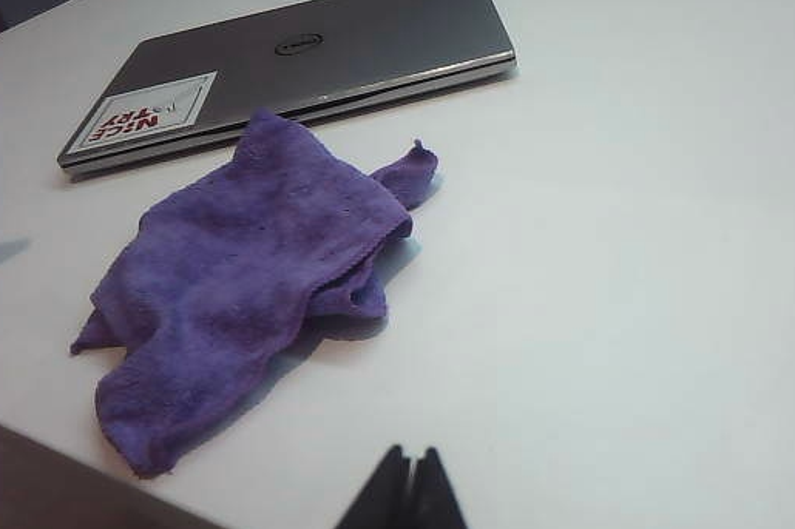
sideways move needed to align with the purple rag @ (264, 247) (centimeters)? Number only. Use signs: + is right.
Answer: -10.5
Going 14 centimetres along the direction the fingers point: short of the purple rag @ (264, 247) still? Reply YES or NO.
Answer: YES.
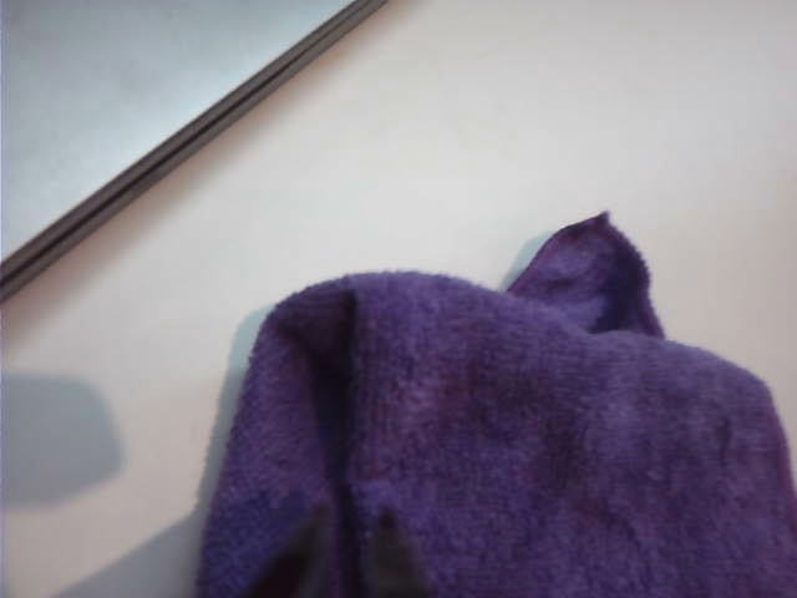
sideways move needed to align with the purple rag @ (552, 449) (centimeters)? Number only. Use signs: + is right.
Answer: 4.6
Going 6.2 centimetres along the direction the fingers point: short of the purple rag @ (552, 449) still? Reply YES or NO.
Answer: NO.
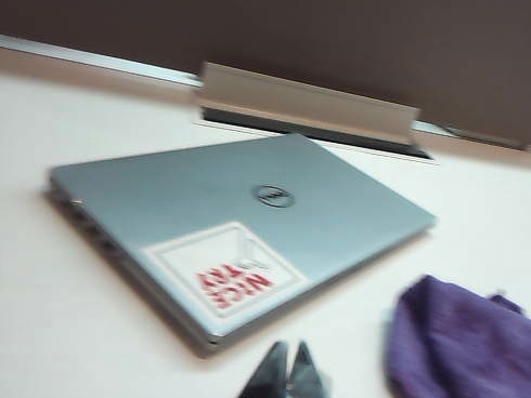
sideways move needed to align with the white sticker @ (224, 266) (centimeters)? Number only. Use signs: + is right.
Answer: -7.8
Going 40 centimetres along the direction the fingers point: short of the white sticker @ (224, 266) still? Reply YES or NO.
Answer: NO.
